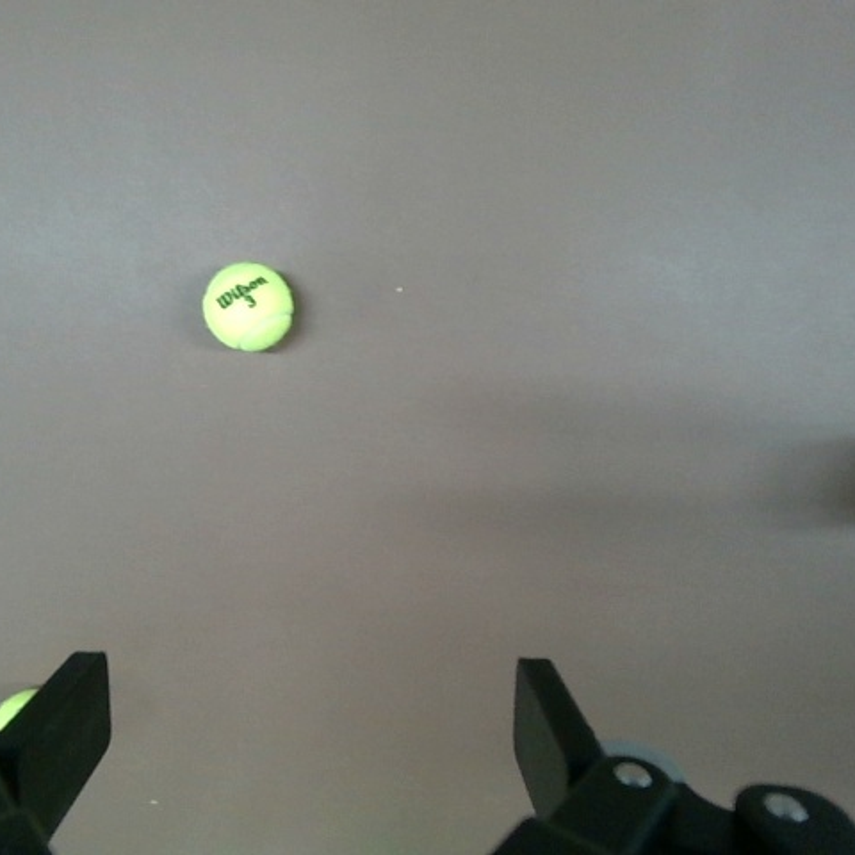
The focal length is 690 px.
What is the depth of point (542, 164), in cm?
55.6
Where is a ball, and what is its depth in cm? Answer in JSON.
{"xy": [250, 303], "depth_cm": 52.4}
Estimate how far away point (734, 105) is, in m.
0.549
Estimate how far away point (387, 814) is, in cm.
65.9
